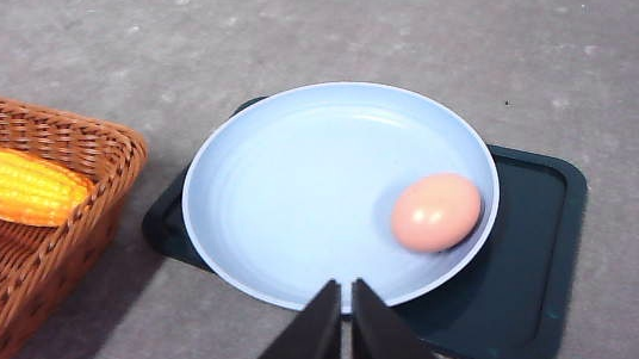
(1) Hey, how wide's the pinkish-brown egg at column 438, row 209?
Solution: Maybe 4.9 cm.
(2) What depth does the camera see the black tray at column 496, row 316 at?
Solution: The black tray at column 496, row 316 sits about 29.5 cm away.
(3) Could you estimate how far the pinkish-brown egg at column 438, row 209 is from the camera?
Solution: 30.1 cm.
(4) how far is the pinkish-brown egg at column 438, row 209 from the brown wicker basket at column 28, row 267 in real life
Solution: The distance is about 21.3 cm.
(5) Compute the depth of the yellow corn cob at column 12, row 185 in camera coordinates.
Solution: I'd say 33.0 cm.
